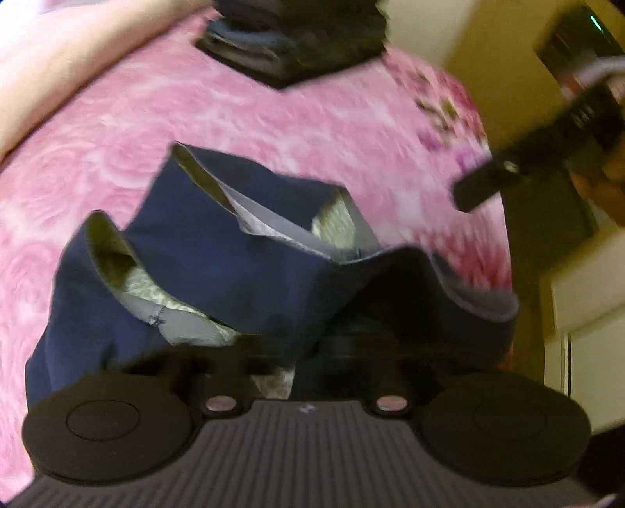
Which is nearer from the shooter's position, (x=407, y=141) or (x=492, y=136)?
(x=407, y=141)

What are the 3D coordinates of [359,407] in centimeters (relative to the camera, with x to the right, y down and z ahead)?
(1.2, 3.6, 5.8)

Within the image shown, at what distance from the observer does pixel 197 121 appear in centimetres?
33.9

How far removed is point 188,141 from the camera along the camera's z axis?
1.041 ft

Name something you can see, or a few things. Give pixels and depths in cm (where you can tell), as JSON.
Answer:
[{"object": "crumpled navy garment", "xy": [242, 266]}, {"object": "yellow wall", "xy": [508, 58], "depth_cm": 95.3}]

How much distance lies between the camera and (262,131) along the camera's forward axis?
34.4 cm

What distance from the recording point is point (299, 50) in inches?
15.06

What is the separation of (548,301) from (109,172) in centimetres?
160.0

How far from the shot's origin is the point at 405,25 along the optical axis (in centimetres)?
112.3

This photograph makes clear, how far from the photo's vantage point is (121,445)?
0.040 m

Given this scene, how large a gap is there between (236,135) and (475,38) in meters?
1.441

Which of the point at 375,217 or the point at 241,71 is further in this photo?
the point at 241,71

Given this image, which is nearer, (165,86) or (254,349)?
(254,349)

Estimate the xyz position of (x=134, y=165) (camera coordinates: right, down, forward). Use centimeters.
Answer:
(-20.1, -9.9, 28.6)

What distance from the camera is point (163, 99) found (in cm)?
35.7

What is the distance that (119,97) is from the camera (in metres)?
0.350

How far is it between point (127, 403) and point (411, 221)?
0.310 meters

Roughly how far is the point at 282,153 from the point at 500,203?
0.330 metres
